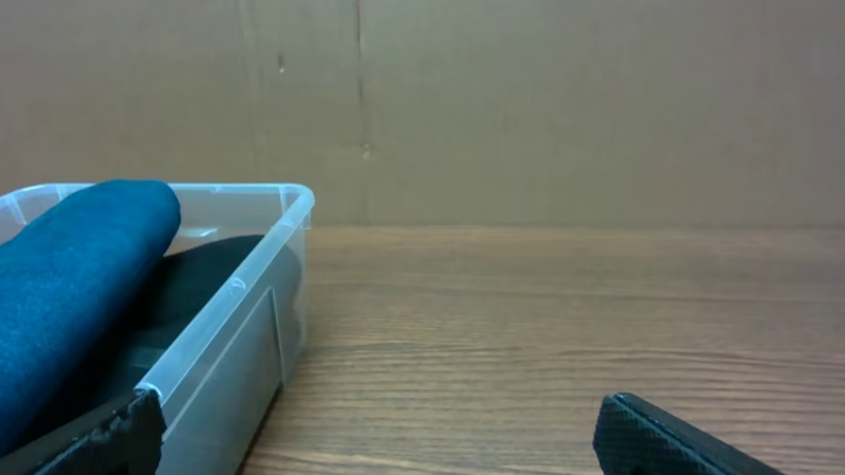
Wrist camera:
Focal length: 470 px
Input: Compute the lateral displacement of the black garment located at column 188, row 282 from the center of the fingertips. Answer in mm. Roughly is fine.
Output: 135 to the left
Input: how far is the hand from the jeans located at column 38, row 312 at the finger tips
Answer in mm. Roughly is fine. Digits only.
Output: 203
